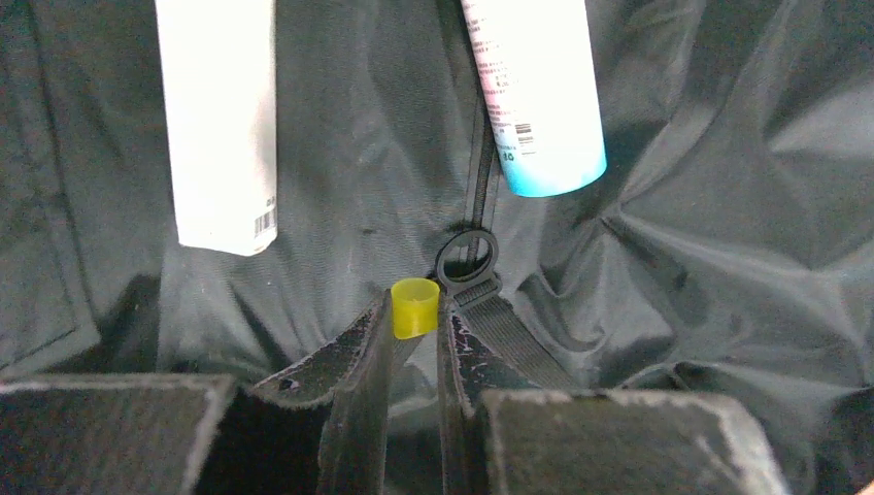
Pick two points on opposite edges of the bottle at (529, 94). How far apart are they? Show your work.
Actual size ≈ 4.4 cm
Edges: (486, 101), (595, 84)
Apparent size = √((595 - 486)² + (101 - 84)²) = 110 px
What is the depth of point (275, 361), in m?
0.232
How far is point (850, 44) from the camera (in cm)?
18.7
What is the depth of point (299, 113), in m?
0.190
